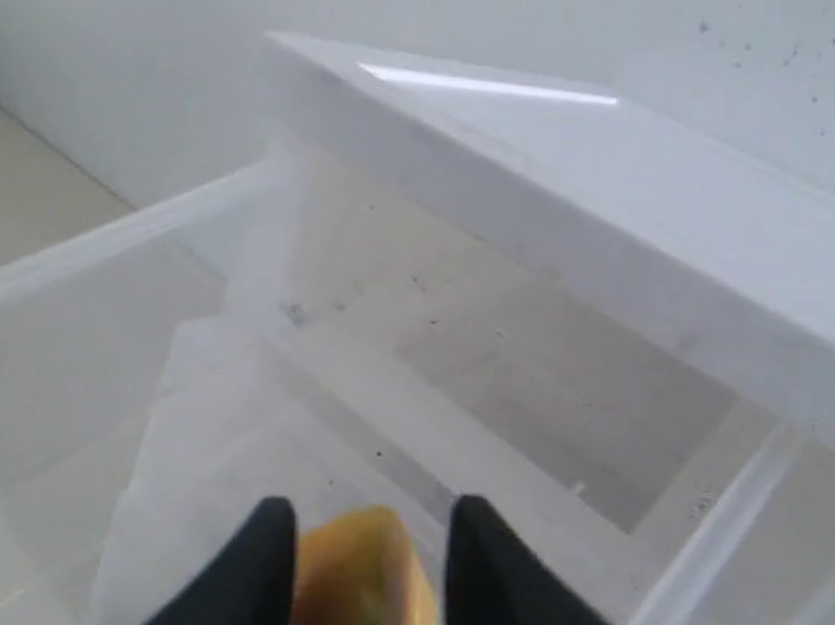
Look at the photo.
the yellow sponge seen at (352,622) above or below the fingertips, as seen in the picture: Below.
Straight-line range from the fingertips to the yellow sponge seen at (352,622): 1.4cm.
